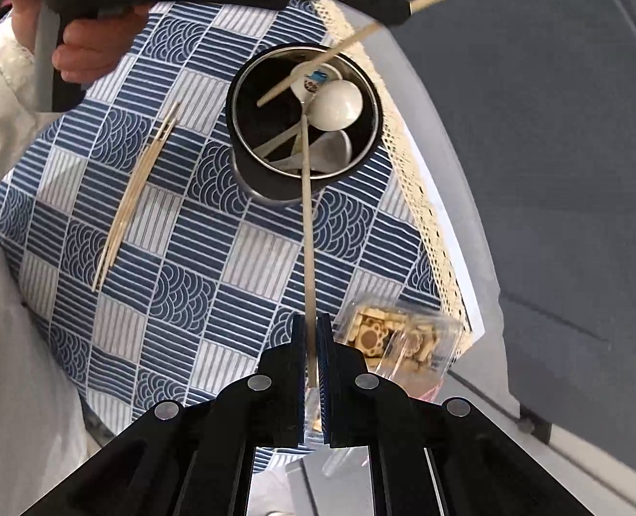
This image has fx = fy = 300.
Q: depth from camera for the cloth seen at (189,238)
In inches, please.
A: Approximately 12.5 inches
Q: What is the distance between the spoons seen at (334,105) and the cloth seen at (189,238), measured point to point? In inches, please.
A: Approximately 8.6 inches
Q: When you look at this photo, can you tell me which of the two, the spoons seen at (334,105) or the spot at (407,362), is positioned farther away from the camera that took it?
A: The spot at (407,362)
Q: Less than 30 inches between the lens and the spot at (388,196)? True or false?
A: True
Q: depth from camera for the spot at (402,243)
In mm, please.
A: Approximately 366 millimeters
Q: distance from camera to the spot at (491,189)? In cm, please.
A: Approximately 33.1 centimeters
